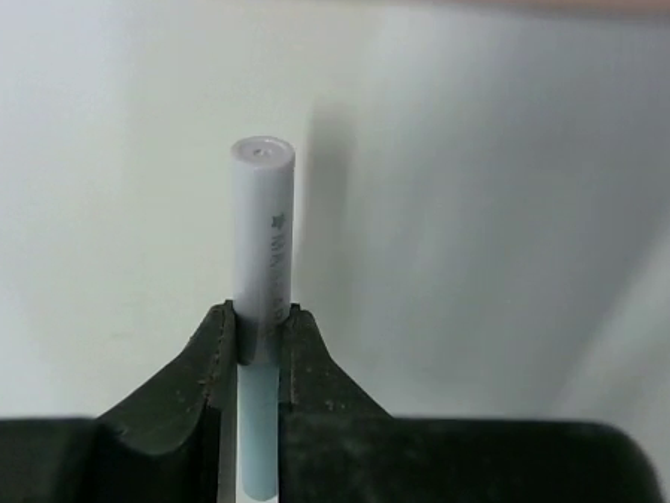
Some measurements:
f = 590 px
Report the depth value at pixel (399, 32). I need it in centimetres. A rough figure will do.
13 centimetres
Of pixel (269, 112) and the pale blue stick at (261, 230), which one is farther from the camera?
Pixel (269, 112)
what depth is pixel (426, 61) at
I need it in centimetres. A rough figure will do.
13 centimetres
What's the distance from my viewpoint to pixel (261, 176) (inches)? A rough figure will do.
4 inches
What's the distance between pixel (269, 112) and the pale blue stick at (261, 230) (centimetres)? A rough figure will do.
5 centimetres
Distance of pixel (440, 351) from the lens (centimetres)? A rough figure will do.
19 centimetres
